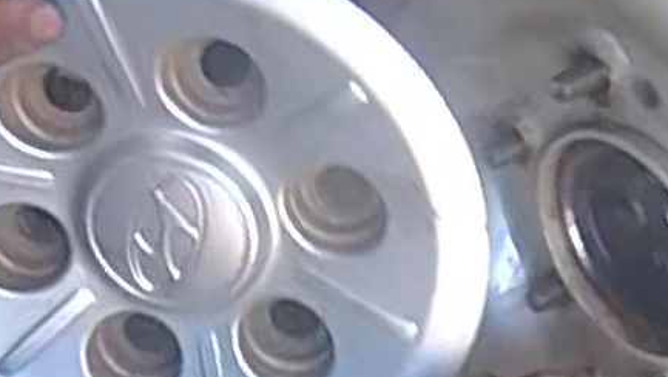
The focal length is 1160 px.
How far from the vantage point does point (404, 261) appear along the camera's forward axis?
46.0 cm

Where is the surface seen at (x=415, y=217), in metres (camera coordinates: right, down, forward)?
(0.031, 0.011, 0.448)

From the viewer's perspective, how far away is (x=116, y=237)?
48.1 centimetres

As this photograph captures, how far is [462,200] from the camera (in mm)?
439

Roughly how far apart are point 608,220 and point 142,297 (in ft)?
0.65

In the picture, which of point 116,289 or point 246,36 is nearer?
point 246,36

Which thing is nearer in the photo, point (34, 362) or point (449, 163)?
point (449, 163)

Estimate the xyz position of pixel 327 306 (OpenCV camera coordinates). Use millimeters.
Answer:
(-3, 49, 482)

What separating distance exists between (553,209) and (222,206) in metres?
0.14

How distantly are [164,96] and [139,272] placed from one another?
0.08 m

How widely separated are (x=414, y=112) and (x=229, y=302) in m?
0.12

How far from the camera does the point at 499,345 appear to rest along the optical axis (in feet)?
1.80

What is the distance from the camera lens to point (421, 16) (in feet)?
1.59

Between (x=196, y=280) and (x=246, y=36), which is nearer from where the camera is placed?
(x=246, y=36)

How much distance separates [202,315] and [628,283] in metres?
0.18

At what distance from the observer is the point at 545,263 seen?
0.52 meters

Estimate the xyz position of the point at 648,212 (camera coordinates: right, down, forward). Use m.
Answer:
(0.129, 0.010, 0.490)

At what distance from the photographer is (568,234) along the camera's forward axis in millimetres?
500

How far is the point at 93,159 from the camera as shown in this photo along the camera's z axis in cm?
47.0

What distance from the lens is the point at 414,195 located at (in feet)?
1.46

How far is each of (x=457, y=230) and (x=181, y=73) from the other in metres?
0.12
